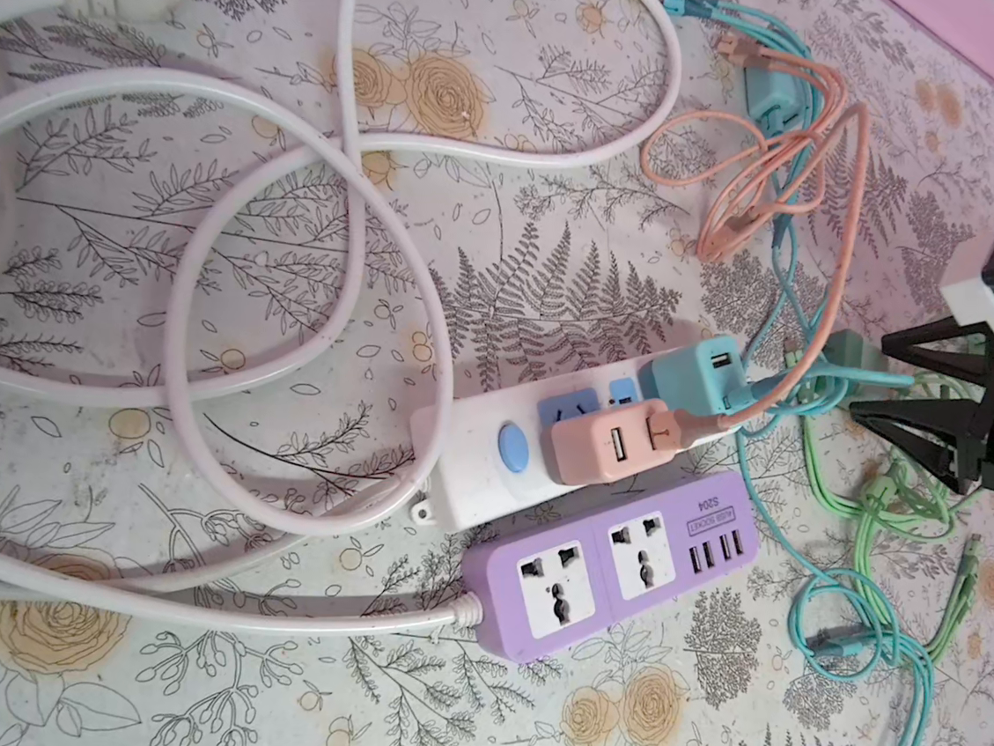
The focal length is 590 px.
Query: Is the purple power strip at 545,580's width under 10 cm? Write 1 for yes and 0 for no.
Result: 1
